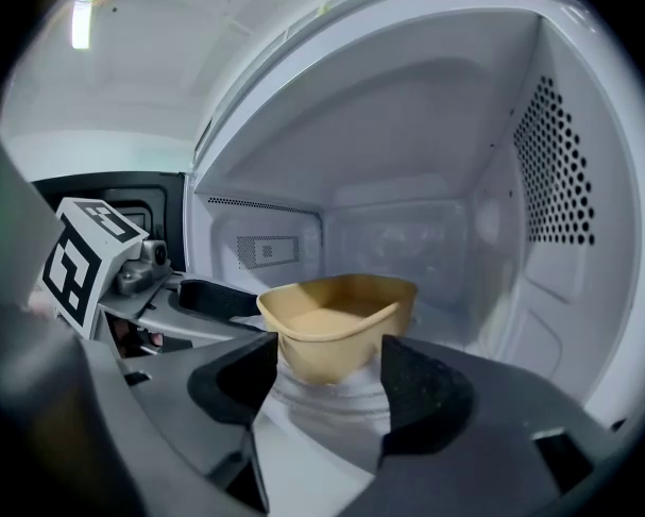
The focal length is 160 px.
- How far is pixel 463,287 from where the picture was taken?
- 0.200 m.
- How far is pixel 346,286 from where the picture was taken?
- 0.188 m.
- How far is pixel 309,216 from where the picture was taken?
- 0.330 m.
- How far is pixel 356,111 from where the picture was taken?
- 0.063 m.
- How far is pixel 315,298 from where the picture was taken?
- 0.166 m.
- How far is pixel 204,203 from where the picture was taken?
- 0.170 m.
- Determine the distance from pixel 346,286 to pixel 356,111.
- They're about 0.166 m apart.
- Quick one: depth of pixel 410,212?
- It's roughly 0.249 m from the lens.
